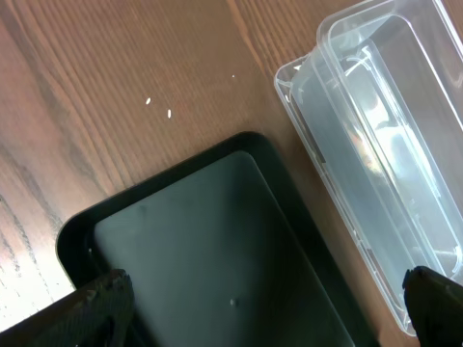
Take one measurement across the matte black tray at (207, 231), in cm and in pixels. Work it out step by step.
True size ≈ 18.9 cm
Edge pixels: (130, 330), (317, 231)
Apparent size = √((317 − 130)² + (330 − 231)²) = 212 px
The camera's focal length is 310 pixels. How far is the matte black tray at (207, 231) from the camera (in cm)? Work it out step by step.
Depth = focal length × true size / apparent size = 310 × 18.9 / 212 = 27.6 cm
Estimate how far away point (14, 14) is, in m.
0.267
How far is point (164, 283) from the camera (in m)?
0.276
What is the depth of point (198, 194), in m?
0.293
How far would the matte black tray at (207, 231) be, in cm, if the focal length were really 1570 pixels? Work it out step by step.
Depth = focal length × true size / apparent size = 1570 × 18.9 / 212 = 140.0 cm
